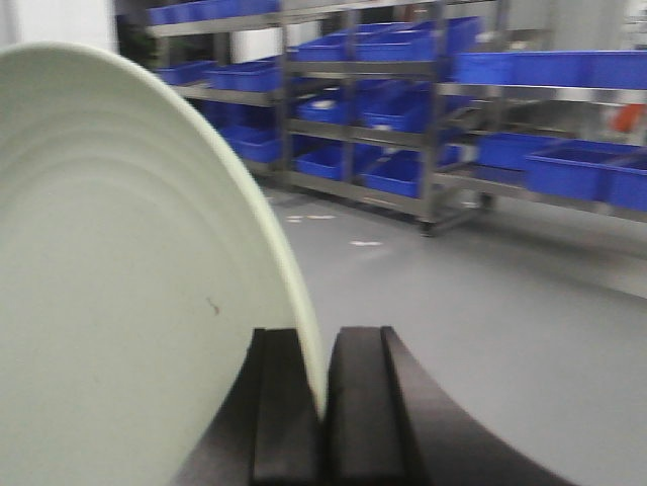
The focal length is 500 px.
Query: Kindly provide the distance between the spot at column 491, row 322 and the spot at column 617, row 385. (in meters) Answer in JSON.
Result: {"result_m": 0.49}
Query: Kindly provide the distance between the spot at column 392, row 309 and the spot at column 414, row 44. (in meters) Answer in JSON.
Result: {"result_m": 1.56}
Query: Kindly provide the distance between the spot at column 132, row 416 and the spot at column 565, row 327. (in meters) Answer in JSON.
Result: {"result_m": 2.08}
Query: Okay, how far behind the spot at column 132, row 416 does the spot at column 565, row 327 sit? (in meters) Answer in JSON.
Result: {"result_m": 1.79}
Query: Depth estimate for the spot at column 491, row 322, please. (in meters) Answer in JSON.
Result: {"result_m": 2.02}
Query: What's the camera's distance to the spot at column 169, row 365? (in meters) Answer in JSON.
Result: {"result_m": 0.16}
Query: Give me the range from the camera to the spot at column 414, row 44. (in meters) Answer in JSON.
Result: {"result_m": 2.83}
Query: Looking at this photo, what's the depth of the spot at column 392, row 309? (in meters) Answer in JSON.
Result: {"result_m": 2.15}
